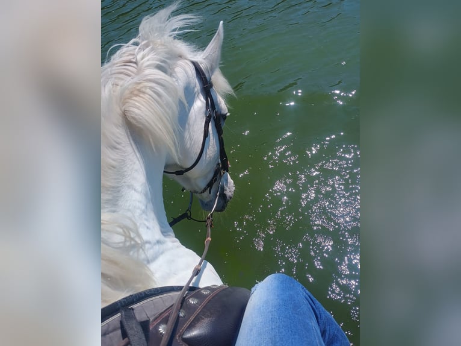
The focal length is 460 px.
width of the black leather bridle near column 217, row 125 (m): 0.25
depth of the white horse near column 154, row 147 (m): 1.33
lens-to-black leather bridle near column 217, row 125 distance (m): 1.68
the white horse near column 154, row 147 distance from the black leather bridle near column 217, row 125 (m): 0.40
